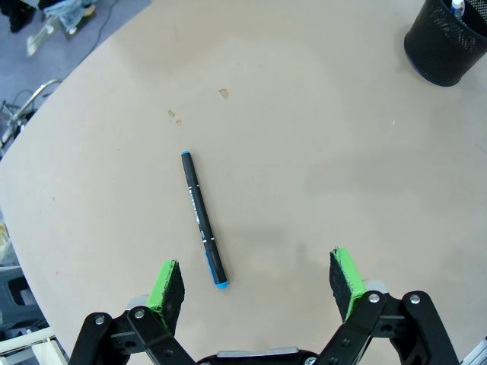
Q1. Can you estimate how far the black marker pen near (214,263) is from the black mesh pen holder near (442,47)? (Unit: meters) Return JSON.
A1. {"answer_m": 0.289}

